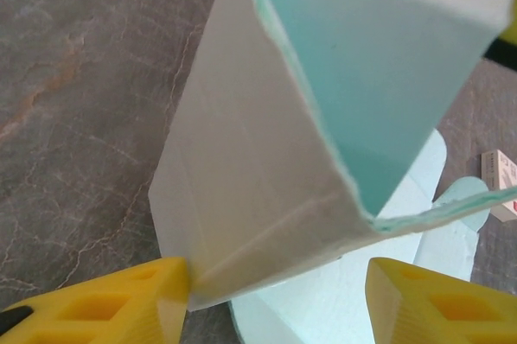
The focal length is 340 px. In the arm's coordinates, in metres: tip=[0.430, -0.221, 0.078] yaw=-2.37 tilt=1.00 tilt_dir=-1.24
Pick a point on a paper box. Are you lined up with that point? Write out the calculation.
Paper box: at (335, 54)
Spot straight below the gripper: (196, 281)
Error right in the image ≈ -0.023 m, after correcting for the viewing angle (in raw pixels, the point is right of the landing spot)
Error up in the image ≈ 0.028 m
Image right, in the arm's axes = (cos(yaw), sin(yaw)) = (cos(-2.37), sin(-2.37)) = (-0.717, -0.697)
Image up, in the arm's axes = (-sin(yaw), cos(yaw)) = (0.697, -0.717)
Move = error right × image right + error up × image up = -0.023 × (-0.717, -0.697) + 0.028 × (0.697, -0.717) = (0.036, -0.004) m
Goal = tip + move = (0.430, -0.221) + (0.036, -0.004) = (0.466, -0.225) m
Distance to move = √(0.036² + (-0.004)²) = 0.036 m
Lined up (within 0.02 m)? 0.036 ≥ 0.02, so no
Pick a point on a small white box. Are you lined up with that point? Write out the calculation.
Small white box: at (500, 172)
Spot straight below the gripper: (196, 281)
Error right in the image ≈ 0.254 m
Error up in the image ≈ 0.088 m
Image right, in the arm's axes = (cos(yaw), sin(yaw)) = (cos(-2.37), sin(-2.37)) = (-0.717, -0.697)
Image up, in the arm's axes = (-sin(yaw), cos(yaw)) = (0.697, -0.717)
Move = error right × image right + error up × image up = 0.254 × (-0.717, -0.697) + 0.088 × (0.697, -0.717) = (-0.121, -0.240) m
Goal = tip + move = (0.430, -0.221) + (-0.121, -0.240) = (0.309, -0.461) m
Distance to move = √((-0.121)² + (-0.240)²) = 0.269 m
Lined up (within 0.02 m)? 0.269 ≥ 0.02, so no
